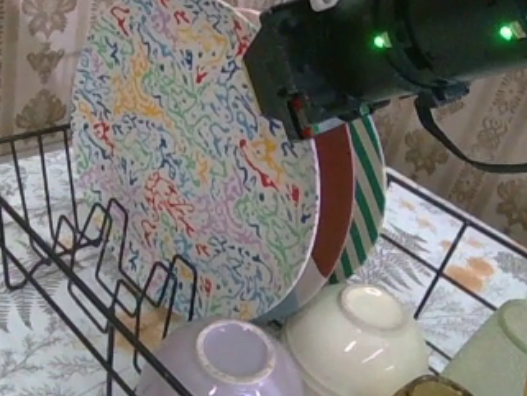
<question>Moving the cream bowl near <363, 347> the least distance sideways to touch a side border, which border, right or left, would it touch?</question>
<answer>Right.</answer>
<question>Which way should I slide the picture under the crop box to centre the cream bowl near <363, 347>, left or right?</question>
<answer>Left.</answer>
